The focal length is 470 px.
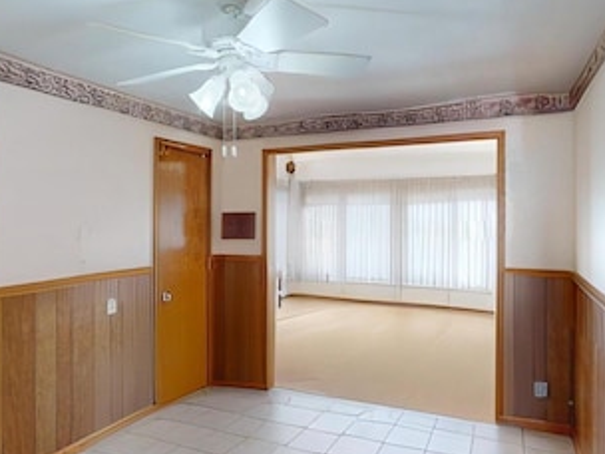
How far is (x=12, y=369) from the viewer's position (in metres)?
2.63

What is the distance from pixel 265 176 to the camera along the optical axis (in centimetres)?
434

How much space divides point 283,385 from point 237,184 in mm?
1933

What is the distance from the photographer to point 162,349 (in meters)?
3.79

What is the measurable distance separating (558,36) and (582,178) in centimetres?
99

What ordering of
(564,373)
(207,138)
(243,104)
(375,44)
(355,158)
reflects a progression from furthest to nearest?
(355,158) > (207,138) > (564,373) > (375,44) > (243,104)

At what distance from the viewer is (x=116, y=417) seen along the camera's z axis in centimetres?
328

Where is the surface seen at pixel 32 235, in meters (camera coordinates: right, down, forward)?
(-1.61, 0.07, 2.80)

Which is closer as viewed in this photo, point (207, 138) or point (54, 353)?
point (54, 353)

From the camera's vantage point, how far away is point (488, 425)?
343cm

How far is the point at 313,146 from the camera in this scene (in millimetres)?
4203

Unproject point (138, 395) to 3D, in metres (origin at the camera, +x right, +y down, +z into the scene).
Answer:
(-1.27, 1.31, 3.51)

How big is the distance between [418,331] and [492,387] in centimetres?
238

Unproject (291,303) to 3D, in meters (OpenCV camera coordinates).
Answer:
(-0.22, 1.51, 9.02)

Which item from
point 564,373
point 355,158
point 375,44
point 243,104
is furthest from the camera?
point 355,158

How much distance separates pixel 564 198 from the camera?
11.2 feet

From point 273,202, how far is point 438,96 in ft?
5.45

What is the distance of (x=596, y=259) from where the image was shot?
263 cm

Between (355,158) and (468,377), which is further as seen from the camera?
(355,158)

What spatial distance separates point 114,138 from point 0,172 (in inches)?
35.9

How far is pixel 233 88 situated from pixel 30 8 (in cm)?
103

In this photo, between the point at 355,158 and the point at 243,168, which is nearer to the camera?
the point at 243,168

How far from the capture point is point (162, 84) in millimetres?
3310
